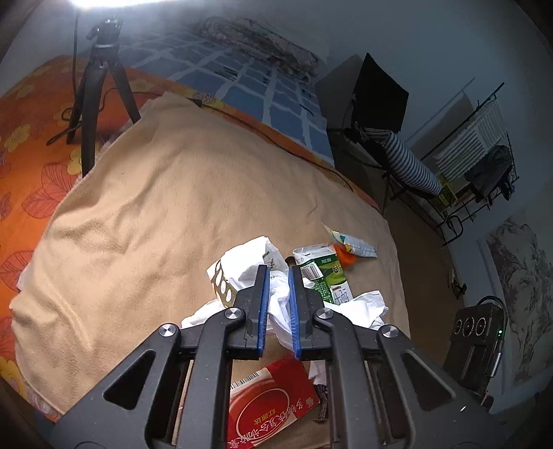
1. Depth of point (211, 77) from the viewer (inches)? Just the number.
21.5
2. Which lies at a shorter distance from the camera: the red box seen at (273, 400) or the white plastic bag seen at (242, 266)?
white plastic bag
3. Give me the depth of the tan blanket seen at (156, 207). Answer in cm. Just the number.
22.3
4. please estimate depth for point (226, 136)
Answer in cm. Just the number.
35.7
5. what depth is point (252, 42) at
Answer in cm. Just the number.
86.5
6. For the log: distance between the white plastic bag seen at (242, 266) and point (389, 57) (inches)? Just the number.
75.8
